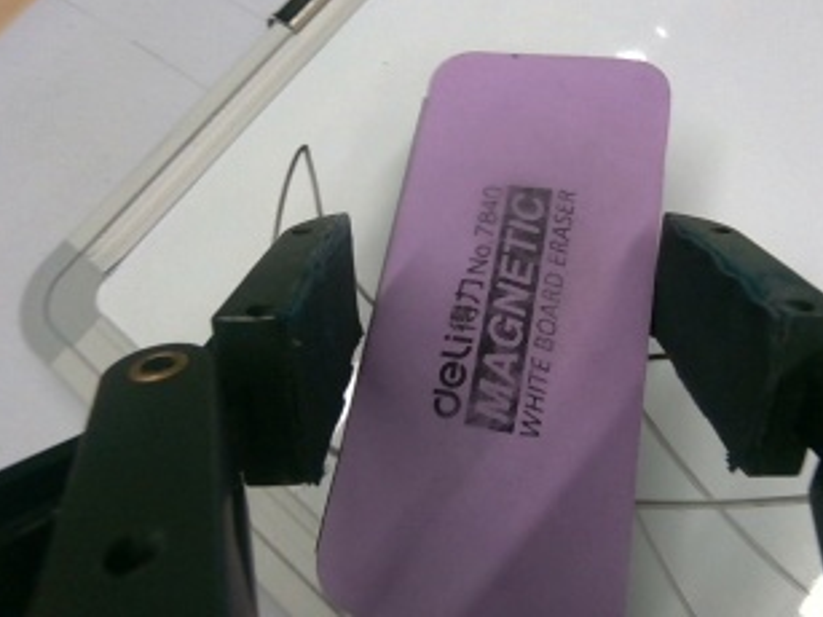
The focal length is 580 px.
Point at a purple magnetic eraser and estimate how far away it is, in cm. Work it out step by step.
Position in the image: (481, 511)
Endpoints: (371, 326), (644, 350)
Apparent size = sqrt((644 - 371)**2 + (350 - 326)**2) = 274 px
Real size ~ 4.5 cm
Distance from the camera = focal length * real size / apparent size = 580 * 4.5 / 274 = 9.5 cm
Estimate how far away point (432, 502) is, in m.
0.089
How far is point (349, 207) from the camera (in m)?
0.150
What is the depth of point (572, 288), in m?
0.097
